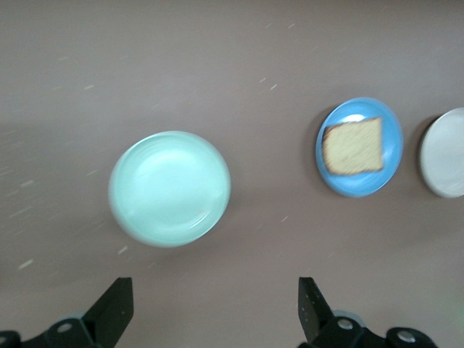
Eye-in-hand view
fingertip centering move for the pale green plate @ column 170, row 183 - left 10.6 centimetres / up 2.1 centimetres
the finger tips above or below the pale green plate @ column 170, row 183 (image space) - below
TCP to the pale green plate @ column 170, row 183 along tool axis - 34.7 centimetres
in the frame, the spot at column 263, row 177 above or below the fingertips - above
